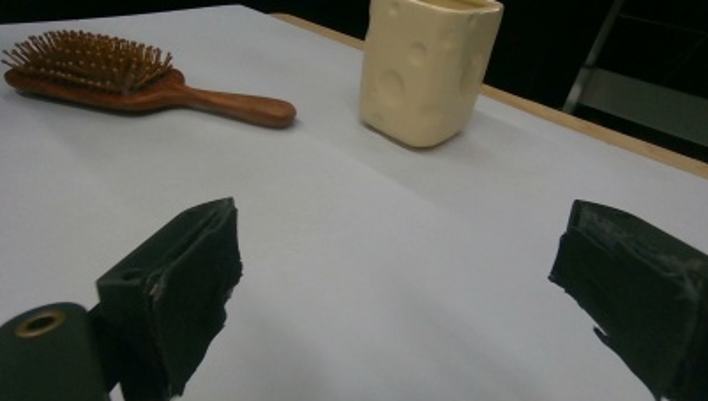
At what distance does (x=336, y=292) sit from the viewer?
197 mm

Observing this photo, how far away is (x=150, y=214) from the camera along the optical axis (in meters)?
0.23

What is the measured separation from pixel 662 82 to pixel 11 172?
1.79 metres

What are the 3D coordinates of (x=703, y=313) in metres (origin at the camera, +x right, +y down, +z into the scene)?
(0.052, 0.017, 0.056)

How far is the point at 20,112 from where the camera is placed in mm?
304

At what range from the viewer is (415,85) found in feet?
0.93

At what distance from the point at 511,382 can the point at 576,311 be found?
64mm

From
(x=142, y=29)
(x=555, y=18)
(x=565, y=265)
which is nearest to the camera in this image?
(x=565, y=265)

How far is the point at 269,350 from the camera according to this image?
169mm

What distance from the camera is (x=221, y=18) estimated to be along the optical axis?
1.872 feet

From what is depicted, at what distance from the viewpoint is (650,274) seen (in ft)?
0.21

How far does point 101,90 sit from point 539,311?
353 mm

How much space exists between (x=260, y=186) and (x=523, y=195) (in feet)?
0.63

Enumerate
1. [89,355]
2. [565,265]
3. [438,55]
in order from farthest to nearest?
[438,55] > [565,265] > [89,355]

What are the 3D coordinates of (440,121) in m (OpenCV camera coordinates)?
(0.069, -0.063, 0.302)

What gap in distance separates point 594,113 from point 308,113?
1591mm

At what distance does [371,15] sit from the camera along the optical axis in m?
0.29

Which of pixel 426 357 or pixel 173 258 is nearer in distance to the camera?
pixel 173 258

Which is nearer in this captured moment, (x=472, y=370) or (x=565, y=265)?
(x=565, y=265)

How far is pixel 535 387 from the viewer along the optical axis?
0.547 feet

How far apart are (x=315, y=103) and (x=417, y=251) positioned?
207mm

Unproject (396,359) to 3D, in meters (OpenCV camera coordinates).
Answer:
(0.019, 0.071, 0.171)

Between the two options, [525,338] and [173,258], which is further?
[525,338]
